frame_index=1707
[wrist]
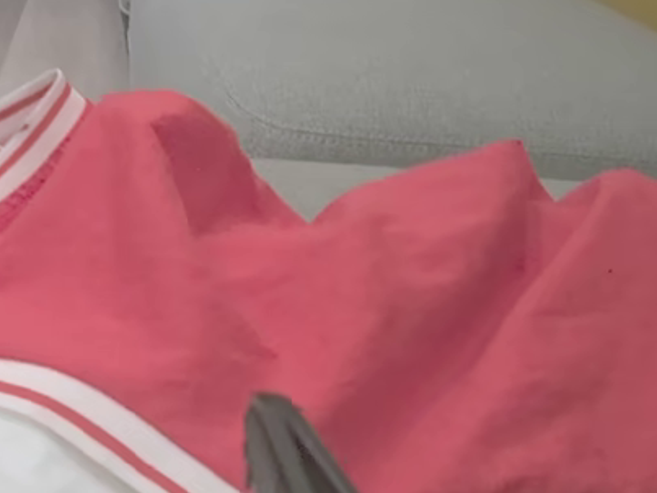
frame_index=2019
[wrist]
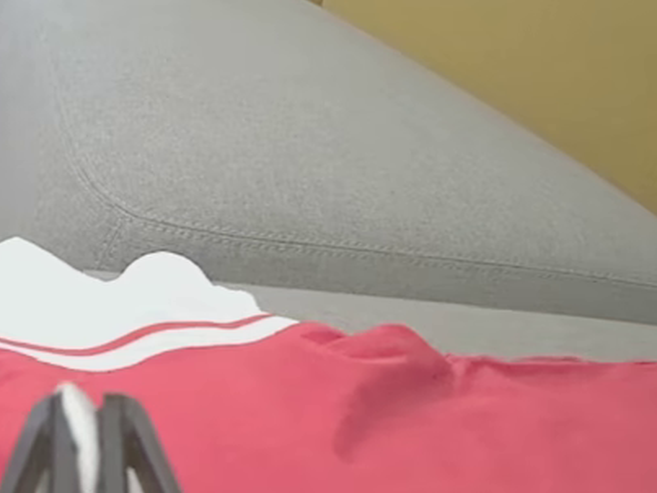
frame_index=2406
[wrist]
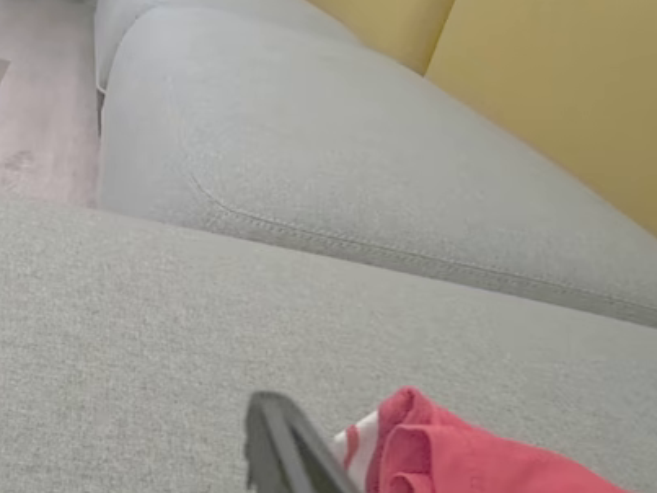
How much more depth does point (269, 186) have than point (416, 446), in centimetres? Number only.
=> 46.7
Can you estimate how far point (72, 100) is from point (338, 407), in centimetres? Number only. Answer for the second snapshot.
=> 48.0
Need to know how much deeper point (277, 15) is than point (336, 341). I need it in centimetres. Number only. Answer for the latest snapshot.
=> 138.6
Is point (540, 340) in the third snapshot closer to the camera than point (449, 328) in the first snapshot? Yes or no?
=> No
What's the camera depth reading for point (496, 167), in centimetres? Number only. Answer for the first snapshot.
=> 31.4
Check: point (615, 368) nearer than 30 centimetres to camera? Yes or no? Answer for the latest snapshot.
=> No
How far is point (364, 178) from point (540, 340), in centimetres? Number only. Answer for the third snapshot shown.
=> 32.5
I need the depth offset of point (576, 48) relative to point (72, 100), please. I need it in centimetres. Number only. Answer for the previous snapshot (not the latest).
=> 35.9
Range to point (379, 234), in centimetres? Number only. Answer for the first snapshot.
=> 26.4
